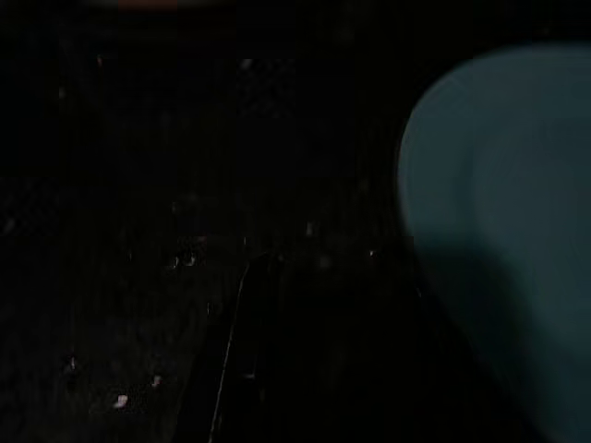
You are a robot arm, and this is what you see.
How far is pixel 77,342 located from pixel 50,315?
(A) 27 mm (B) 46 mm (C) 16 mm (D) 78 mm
C
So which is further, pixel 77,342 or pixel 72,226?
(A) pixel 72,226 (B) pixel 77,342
A
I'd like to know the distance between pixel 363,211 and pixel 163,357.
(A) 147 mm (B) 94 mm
B
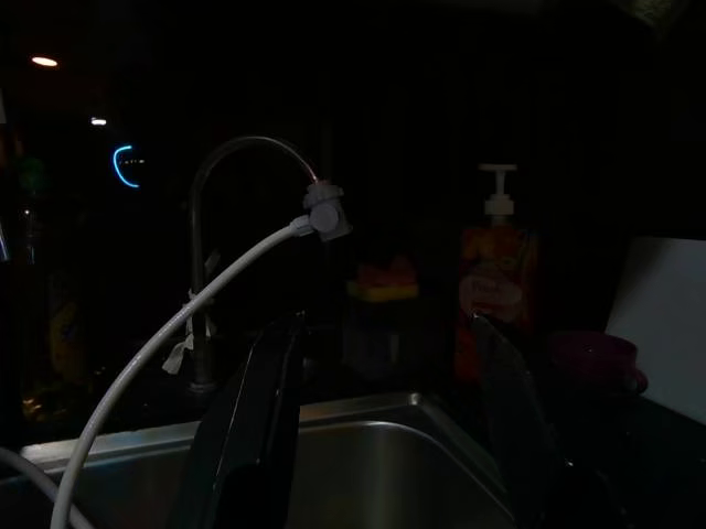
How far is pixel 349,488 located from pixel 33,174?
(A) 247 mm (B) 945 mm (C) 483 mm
C
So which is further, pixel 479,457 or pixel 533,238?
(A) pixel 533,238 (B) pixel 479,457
A
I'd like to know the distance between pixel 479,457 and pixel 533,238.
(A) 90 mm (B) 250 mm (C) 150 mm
B
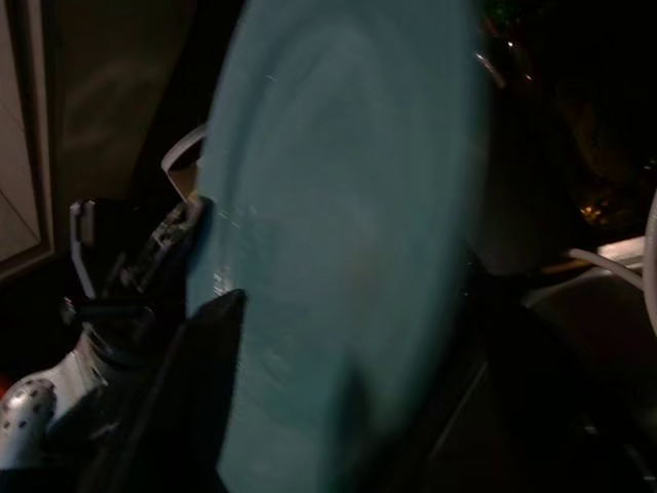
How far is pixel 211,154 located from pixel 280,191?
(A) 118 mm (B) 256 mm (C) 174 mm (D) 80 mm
D
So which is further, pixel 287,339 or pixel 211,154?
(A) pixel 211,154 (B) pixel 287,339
A
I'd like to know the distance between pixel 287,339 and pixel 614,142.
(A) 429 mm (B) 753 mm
A
